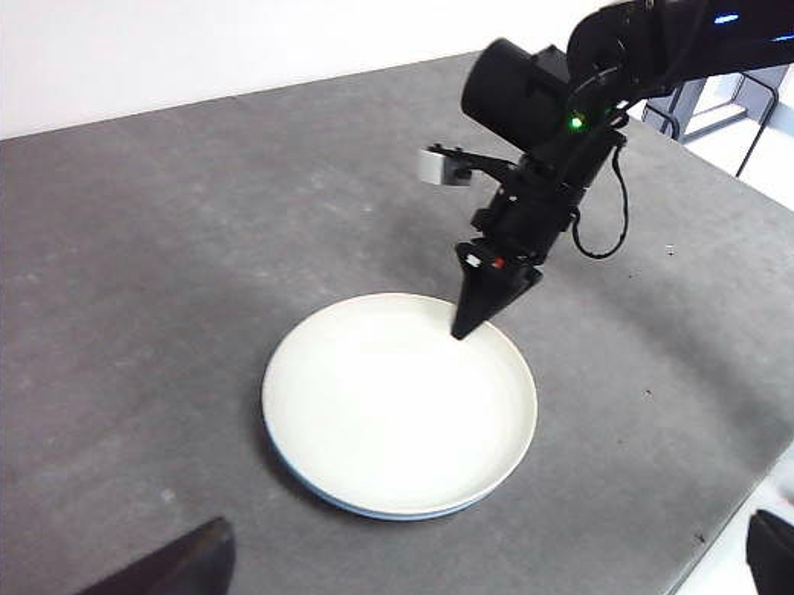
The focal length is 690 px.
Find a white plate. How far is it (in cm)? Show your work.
Position in the image: (402, 420)
Opposite edges: (263, 406), (536, 406)
Span in the image = 536 − 263 = 273 px
Real span ≈ 21.9 cm
Depth = focal length × real span / span in the image = 690 × 21.9 / 273 = 55.4 cm
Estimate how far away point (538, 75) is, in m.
0.476
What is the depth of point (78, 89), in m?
0.754
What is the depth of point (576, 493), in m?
0.565
